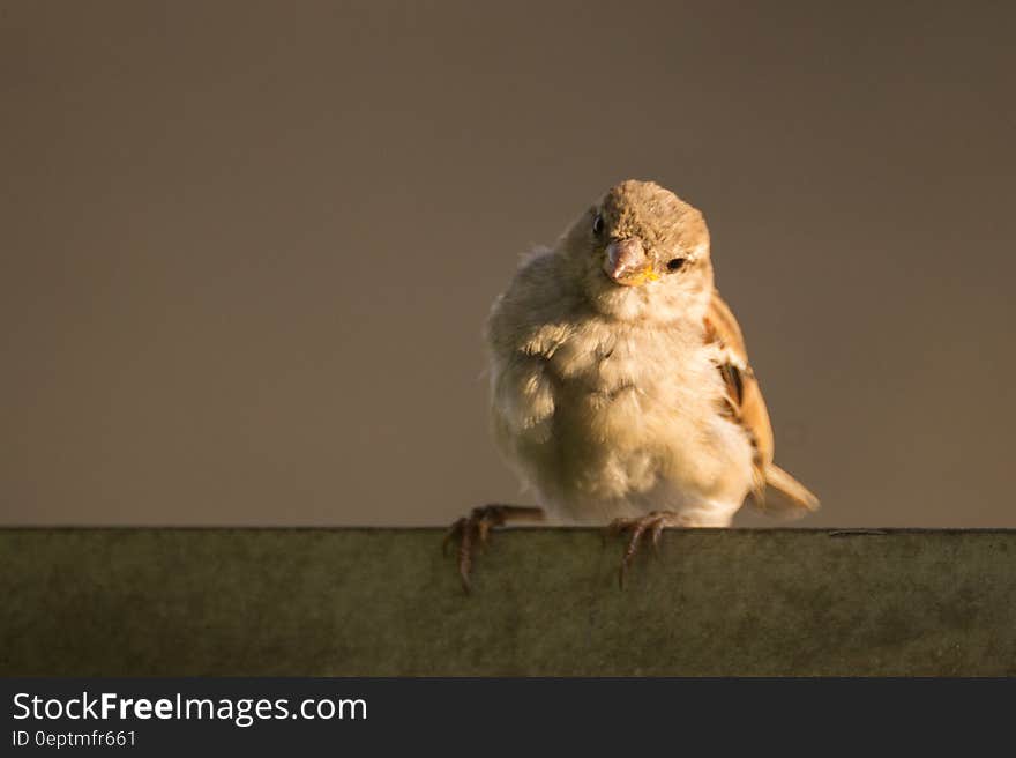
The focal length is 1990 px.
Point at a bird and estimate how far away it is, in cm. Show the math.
Pixel: (626, 384)
Opposite edges: (609, 190), (622, 585)
Size in pixels = √((622 − 609)² + (585 − 190)²) = 395 px
Actual size ≈ 8.5 cm
Depth = focal length × actual size / size in pixels = 1990 × 8.5 / 395 = 42.8 cm
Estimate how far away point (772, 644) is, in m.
0.343
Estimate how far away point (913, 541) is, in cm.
34.2
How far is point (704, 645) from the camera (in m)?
0.343
